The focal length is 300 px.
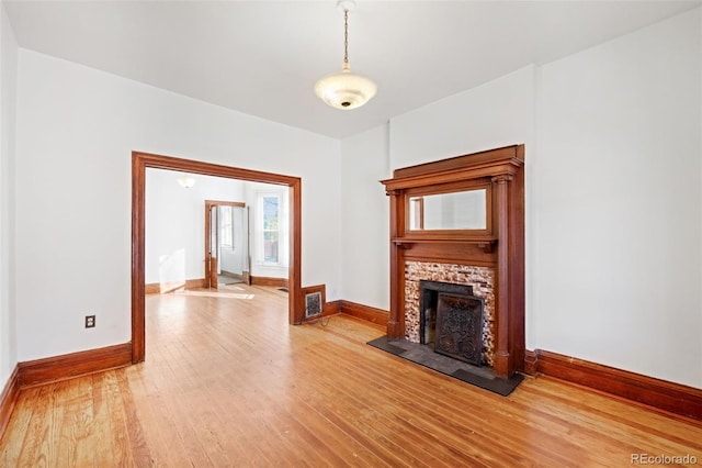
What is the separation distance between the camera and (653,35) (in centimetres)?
244

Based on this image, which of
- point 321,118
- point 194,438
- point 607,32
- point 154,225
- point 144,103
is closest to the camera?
point 194,438

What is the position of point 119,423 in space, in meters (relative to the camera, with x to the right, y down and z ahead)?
(-1.69, 1.38, 2.21)

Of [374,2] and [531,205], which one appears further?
[531,205]

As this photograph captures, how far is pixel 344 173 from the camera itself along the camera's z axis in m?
5.23

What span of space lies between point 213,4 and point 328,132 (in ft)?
9.16

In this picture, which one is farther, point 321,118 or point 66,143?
point 321,118

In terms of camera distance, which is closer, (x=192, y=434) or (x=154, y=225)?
(x=192, y=434)

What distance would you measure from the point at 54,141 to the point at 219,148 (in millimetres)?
1526

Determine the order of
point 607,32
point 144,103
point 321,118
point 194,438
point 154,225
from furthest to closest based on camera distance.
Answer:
1. point 154,225
2. point 321,118
3. point 144,103
4. point 607,32
5. point 194,438

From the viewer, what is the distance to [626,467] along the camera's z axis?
1790mm

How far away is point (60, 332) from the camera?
9.37ft

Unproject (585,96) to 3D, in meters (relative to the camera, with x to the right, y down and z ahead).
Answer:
(2.13, -1.25, 2.76)

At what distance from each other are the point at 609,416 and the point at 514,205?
72.3 inches

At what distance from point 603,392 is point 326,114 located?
4207 millimetres

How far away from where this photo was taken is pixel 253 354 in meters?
3.47

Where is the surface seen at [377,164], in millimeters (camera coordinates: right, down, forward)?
(414, -1072, 4676)

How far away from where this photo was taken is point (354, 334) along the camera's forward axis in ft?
13.7

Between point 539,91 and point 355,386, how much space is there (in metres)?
3.35

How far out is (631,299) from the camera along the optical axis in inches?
99.4

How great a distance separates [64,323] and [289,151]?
3248 millimetres

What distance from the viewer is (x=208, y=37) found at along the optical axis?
8.32 ft

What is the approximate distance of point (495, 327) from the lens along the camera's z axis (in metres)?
3.12
